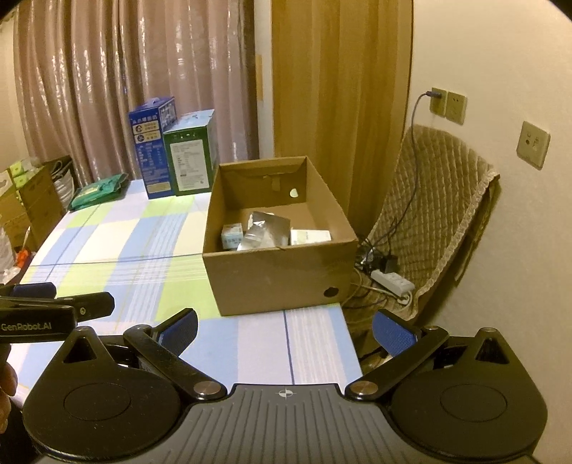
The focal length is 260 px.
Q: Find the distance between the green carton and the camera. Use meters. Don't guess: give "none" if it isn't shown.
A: 0.682 m
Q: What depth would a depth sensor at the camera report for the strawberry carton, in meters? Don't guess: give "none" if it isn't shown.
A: none
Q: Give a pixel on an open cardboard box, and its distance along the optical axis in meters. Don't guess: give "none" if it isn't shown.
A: [279, 275], 0.374 m
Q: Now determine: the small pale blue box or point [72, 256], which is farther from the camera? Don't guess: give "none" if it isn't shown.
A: Point [72, 256]
